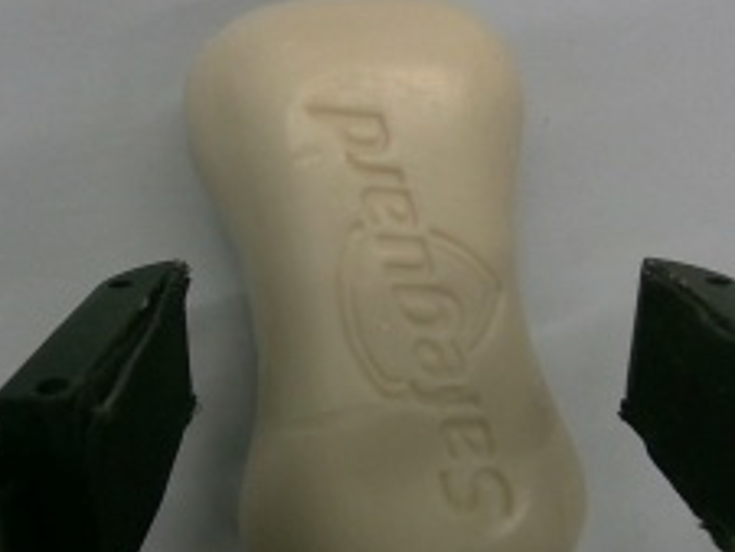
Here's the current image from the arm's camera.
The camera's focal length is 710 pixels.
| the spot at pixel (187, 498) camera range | 5.1 inches |
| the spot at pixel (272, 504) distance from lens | 3.4 inches |
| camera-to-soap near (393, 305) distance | 3.4 inches |
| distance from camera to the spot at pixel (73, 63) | 4.8 inches |
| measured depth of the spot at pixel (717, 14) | 5.8 inches |
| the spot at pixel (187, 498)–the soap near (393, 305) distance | 2.6 inches |
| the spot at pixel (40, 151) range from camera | 4.7 inches |
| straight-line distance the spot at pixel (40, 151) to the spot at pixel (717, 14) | 5.4 inches |
